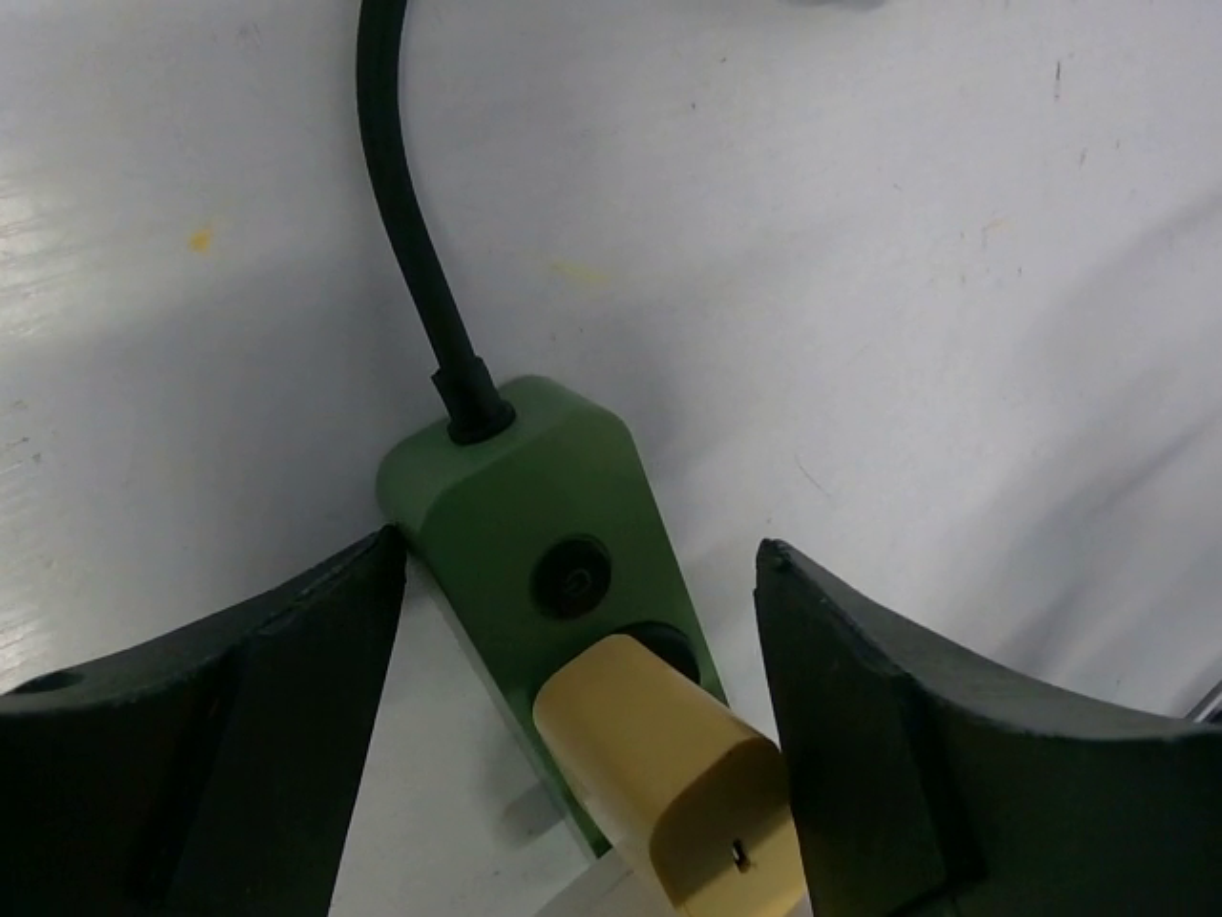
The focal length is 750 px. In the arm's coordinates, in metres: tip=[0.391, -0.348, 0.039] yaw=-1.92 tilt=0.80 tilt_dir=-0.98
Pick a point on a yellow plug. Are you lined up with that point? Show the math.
Yellow plug: pixel (684, 788)
Going straight down, the gripper lands at: (578, 552)
Offset right in the picture ≈ -0.007 m (as if seen from straight overhead; perspective puts the point's pixel right of the landing spot)
Offset up in the picture ≈ -0.022 m
Picture right, in the arm's axes = (cos(yaw), sin(yaw)) = (cos(-1.92), sin(-1.92)) = (-0.342, -0.940)
Picture up, in the arm's axes = (-sin(yaw), cos(yaw)) = (0.940, -0.342)
Move = offset right · picture right + offset up · picture up = -0.007 · (-0.342, -0.940) + (-0.022) · (0.940, -0.342) = (-0.018, 0.014) m
New position = tip + move = (0.391, -0.348) + (-0.018, 0.014) = (0.373, -0.334) m
Length of the move = √((-0.018)² + 0.014²) = 0.023 m
Lined up (within 0.02 m)? 0.023 ≥ 0.02, so no
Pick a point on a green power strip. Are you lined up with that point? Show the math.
Green power strip: pixel (537, 530)
Going straight down, the gripper lands at: (578, 552)
Offset right in the picture ≈ -0.011 m
Offset up in the picture ≈ 0.008 m
Picture right, in the arm's axes = (cos(yaw), sin(yaw)) = (cos(-1.92), sin(-1.92)) = (-0.342, -0.940)
Picture up, in the arm's axes = (-sin(yaw), cos(yaw)) = (0.940, -0.342)
Move = offset right · picture right + offset up · picture up = -0.011 · (-0.342, -0.940) + 0.008 · (0.940, -0.342) = (0.011, 0.008) m
New position = tip + move = (0.391, -0.348) + (0.011, 0.008) = (0.402, -0.340) m
Length of the move = √(0.011² + 0.008²) = 0.014 m
Lined up (within 0.02 m)? 0.014 < 0.02, so yes
